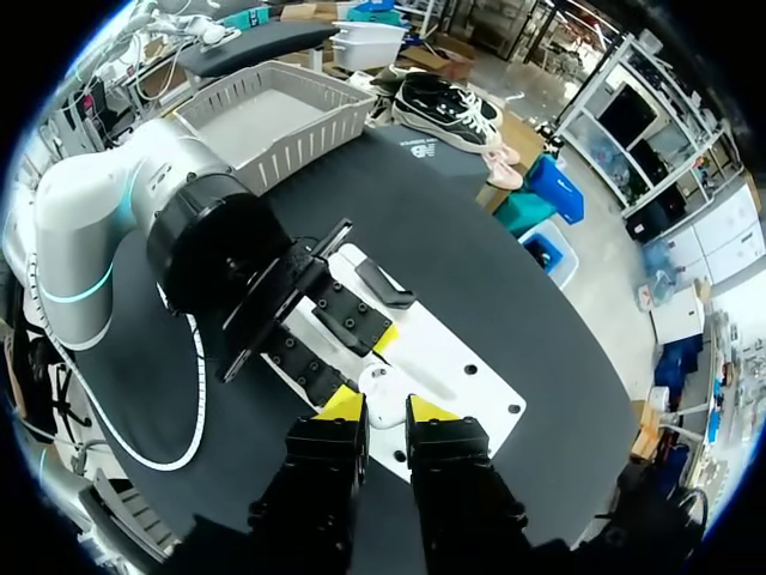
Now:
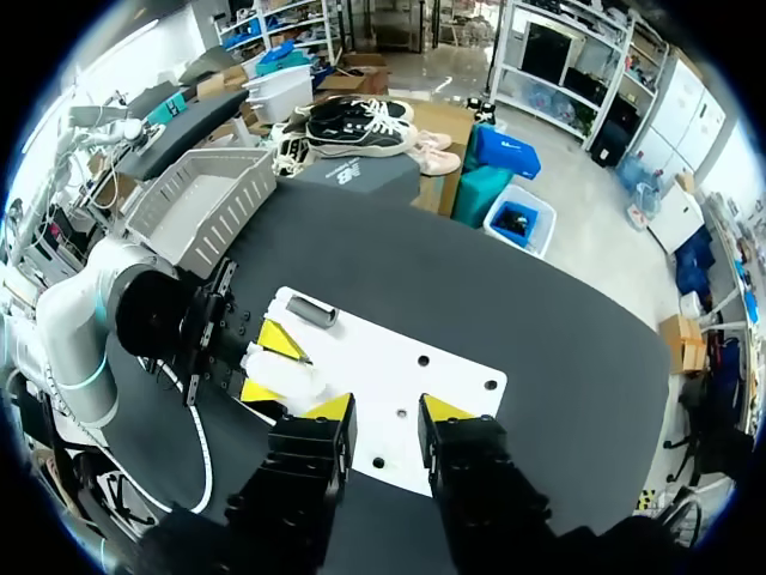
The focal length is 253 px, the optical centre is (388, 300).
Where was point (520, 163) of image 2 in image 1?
[566, 205]
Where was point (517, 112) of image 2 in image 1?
[576, 154]
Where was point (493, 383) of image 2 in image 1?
[517, 408]
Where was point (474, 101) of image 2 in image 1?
[546, 130]
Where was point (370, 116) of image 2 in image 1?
[464, 107]
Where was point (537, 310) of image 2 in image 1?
[564, 356]
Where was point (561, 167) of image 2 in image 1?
[596, 221]
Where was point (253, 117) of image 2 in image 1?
[329, 56]
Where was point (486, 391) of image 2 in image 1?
[509, 413]
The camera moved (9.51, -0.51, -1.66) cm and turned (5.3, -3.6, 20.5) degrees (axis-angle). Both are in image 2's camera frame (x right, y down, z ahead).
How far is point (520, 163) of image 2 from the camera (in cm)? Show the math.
Same point in image 1: (566, 205)
Lens distortion: too large to triangulate
Depth by eye ≈ 97.3 cm
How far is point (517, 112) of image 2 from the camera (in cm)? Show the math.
Same point in image 1: (576, 154)
Lens distortion: too large to triangulate
Depth by eye ≈ 196.6 cm
